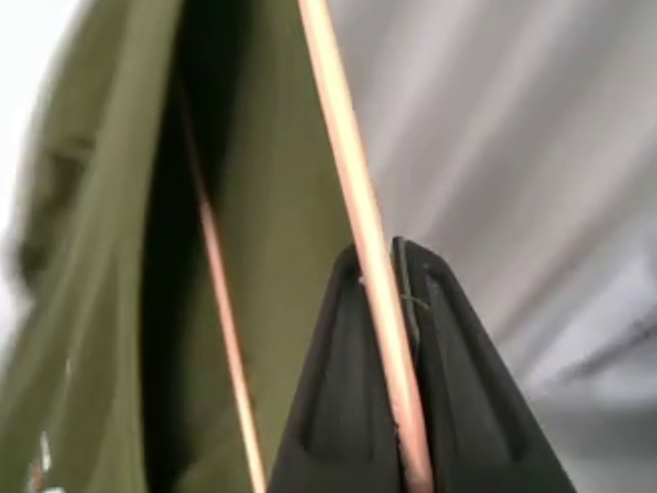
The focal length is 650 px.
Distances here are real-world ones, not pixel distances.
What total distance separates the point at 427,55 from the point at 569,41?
29.4cm

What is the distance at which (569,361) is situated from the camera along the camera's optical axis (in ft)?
1.785

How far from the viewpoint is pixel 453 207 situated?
131.0 cm

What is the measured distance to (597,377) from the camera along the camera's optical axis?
0.472m

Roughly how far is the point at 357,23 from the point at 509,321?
2.262 feet

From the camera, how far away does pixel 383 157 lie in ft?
4.557

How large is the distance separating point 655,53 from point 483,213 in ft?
1.464

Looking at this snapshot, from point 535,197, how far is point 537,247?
0.314 ft

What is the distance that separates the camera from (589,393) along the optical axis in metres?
0.467

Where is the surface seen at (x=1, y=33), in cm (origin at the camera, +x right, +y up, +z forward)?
(-81.0, 52.7, 160.8)

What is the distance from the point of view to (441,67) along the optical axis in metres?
1.239

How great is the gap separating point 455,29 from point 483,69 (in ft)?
0.292

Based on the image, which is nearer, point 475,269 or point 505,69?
point 505,69

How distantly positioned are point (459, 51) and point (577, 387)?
850 mm

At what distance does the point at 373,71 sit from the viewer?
1.396 metres

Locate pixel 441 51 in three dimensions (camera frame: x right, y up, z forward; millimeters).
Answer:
(212, 365, 1222)

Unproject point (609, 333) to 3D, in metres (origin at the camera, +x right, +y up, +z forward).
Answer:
(0.228, -0.071, 0.515)

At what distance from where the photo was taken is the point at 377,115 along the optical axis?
1.415m

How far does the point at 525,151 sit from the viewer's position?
118.2cm
